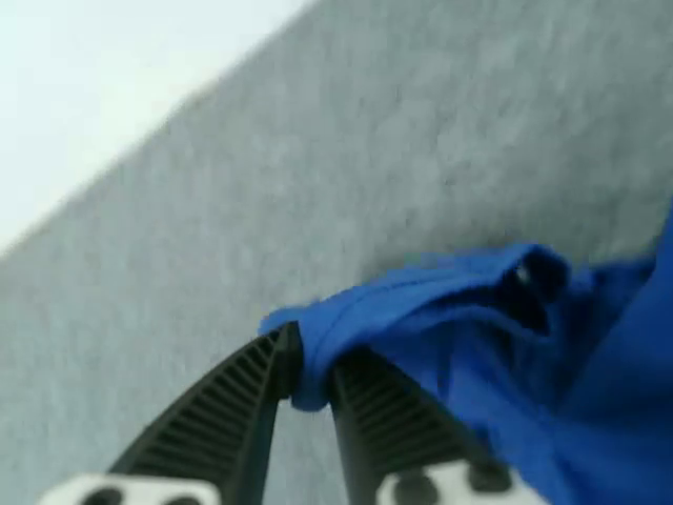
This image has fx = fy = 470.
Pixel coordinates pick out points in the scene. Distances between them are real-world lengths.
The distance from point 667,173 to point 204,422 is nine inches.
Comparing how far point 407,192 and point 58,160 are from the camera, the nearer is point 407,192.
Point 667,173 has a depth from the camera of nine inches.
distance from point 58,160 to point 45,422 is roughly nine inches
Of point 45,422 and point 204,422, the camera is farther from point 45,422.
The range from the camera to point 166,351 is thirteen inches.
